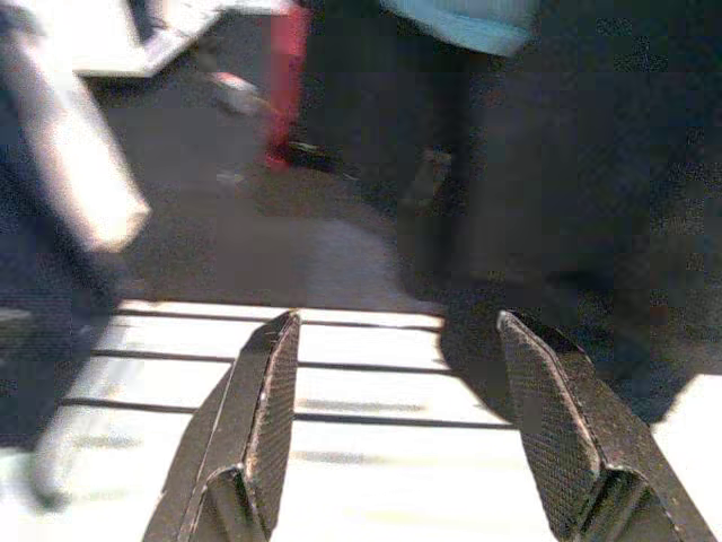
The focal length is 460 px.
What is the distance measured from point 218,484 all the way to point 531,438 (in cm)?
6.2

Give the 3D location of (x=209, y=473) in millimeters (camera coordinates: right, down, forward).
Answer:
(-22, 31, 66)

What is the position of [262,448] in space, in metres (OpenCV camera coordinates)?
(-0.016, 0.030, 0.073)

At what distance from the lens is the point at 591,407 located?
7.5 centimetres

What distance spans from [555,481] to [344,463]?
81.7cm

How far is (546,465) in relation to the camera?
0.084 meters

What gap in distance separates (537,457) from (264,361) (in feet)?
0.185

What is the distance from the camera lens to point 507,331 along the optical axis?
10.8 centimetres

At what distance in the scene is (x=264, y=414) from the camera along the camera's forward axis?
76 millimetres

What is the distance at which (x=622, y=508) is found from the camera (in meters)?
0.068

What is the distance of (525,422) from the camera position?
9.7 centimetres

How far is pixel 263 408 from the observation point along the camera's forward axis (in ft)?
0.251

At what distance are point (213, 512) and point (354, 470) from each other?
0.825 metres

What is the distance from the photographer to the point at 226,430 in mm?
72

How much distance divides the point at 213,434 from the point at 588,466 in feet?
0.192

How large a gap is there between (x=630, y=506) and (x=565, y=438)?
0.013m

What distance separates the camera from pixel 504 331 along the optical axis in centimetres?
10.9

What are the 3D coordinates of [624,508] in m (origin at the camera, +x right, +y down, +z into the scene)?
(0.040, 0.037, 0.068)

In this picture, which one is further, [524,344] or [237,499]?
[524,344]
